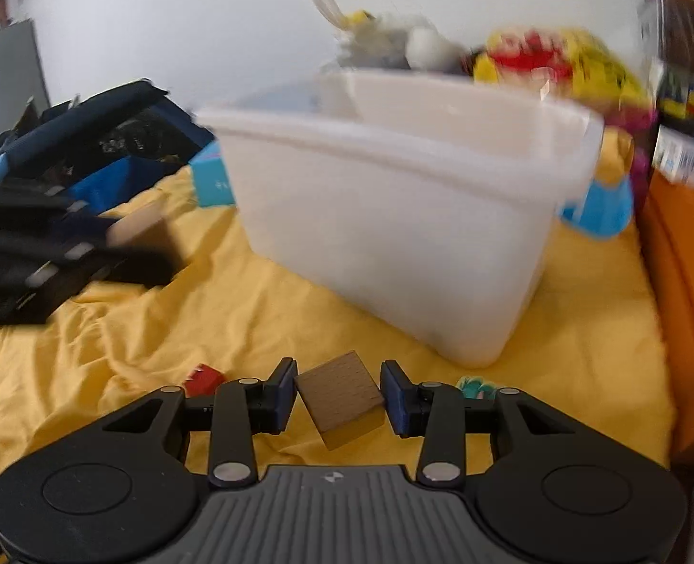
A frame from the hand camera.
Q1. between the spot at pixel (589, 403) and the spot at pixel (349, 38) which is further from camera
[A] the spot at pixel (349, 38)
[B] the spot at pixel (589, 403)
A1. [A] the spot at pixel (349, 38)

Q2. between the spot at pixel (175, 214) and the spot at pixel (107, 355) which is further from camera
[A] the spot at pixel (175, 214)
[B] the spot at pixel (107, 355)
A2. [A] the spot at pixel (175, 214)

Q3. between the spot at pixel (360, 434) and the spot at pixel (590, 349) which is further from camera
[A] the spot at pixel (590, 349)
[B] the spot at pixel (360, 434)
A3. [A] the spot at pixel (590, 349)

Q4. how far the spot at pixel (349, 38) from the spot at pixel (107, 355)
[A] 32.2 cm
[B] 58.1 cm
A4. [B] 58.1 cm

